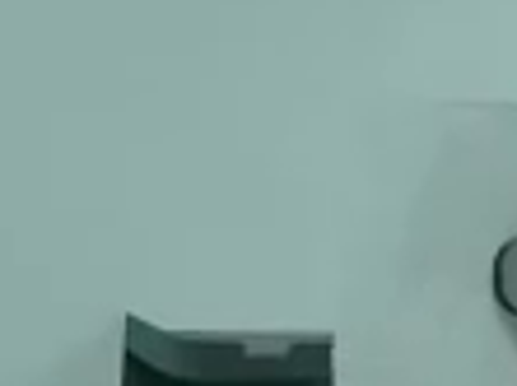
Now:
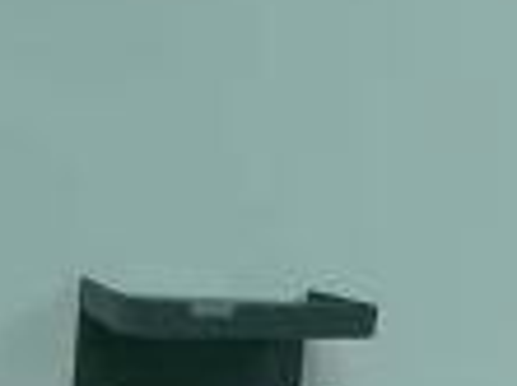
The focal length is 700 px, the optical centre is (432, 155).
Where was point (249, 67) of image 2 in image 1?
[295, 92]
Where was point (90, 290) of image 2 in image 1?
[137, 328]
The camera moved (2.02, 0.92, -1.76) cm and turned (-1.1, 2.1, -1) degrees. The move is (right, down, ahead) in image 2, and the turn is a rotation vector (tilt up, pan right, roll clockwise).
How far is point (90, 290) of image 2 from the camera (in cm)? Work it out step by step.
Same point in image 1: (137, 328)
Lens distortion: too large to triangulate
Depth by eye ≈ 39.2 cm
